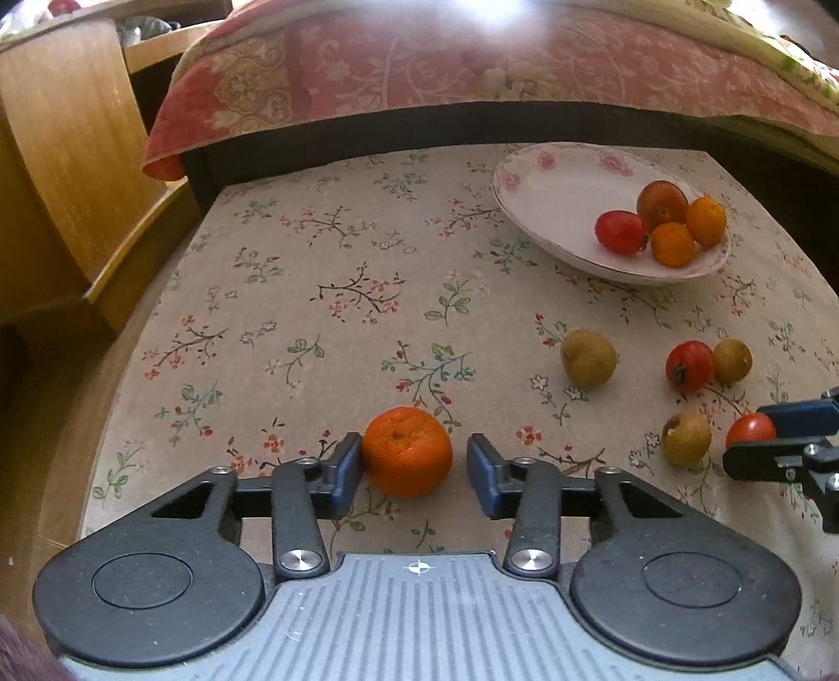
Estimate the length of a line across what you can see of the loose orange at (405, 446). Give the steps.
True size ≈ 3.4 cm
Edges: (396, 407), (417, 497)
Apparent size = √((417 - 396)² + (497 - 407)²) = 92 px
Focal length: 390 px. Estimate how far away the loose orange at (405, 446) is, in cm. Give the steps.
Depth = focal length · true size / apparent size = 390 · 3.4 / 92 = 14.4 cm
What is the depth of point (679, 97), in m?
0.291
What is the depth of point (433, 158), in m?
0.342
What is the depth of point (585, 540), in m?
0.138
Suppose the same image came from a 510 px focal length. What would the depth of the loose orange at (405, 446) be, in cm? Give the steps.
Depth = focal length · true size / apparent size = 510 · 3.4 / 92 = 18.8 cm
